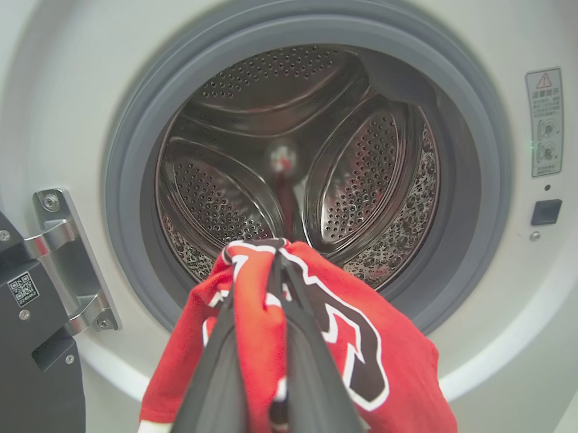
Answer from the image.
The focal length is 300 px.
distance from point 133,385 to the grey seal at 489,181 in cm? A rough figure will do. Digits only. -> 35
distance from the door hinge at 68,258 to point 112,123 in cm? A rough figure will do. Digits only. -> 11
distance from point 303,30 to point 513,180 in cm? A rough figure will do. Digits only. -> 19
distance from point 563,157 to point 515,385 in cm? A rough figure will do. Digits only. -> 22
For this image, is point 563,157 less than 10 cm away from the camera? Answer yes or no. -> No.
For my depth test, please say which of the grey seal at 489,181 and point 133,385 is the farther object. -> point 133,385
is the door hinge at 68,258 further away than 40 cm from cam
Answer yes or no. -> No.
